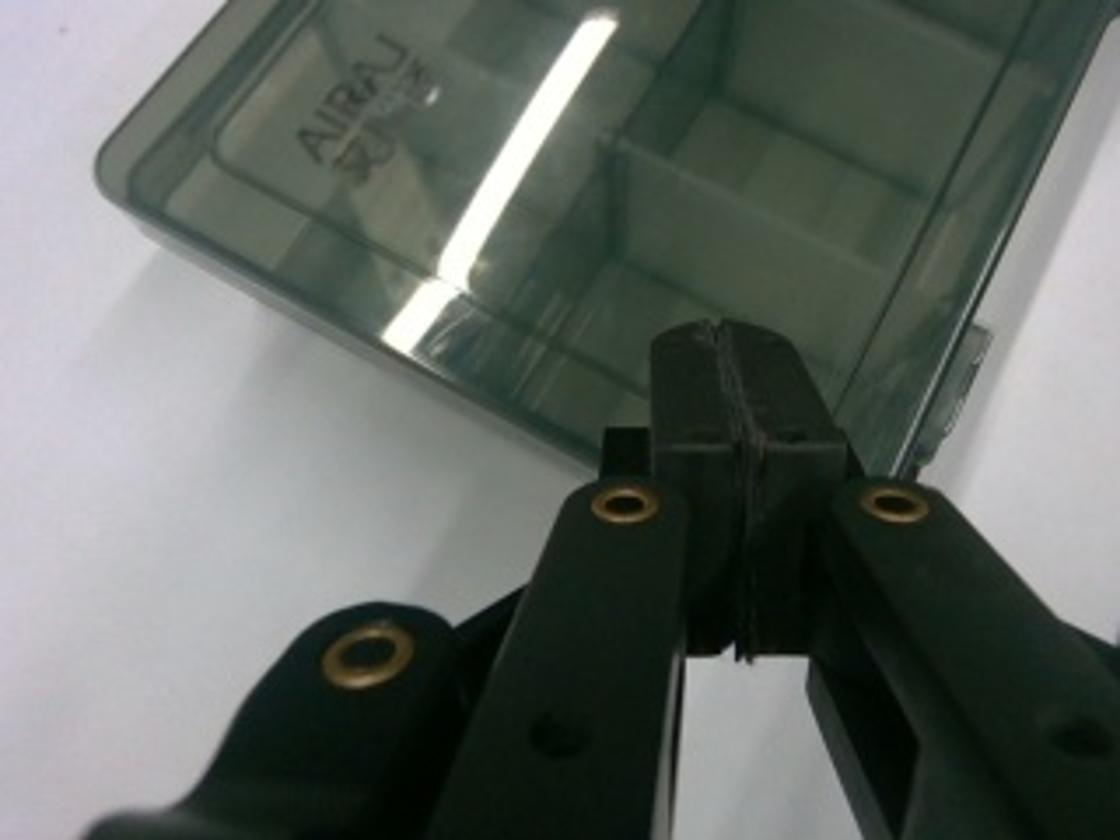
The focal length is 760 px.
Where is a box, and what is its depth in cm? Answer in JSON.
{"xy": [621, 180], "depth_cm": 13.3}
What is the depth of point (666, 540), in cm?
7.3
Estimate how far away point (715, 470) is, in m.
0.09
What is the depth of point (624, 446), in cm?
9.5
